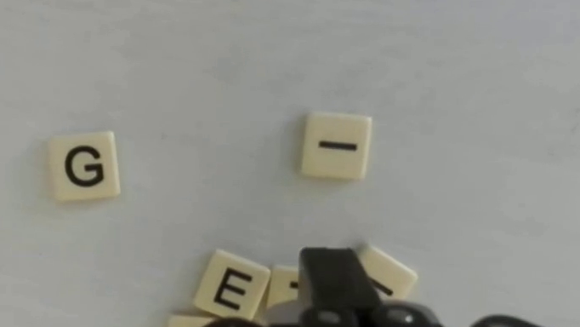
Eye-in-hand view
Judging from the image, how far is the bar-marked tile seen at 338,146 from pixel 201,15?
[A] 0.2 inches [B] 0.5 inches [C] 2.1 inches [D] 1.0 inches
Answer: C
What is the depth value of pixel 290,250?
[A] 4.1 inches [B] 7.4 inches
Answer: B
Estimate the camera's range to the bar-marked tile seen at 338,146.
[A] 4.9 inches [B] 3.3 inches [C] 7.2 inches
Answer: C
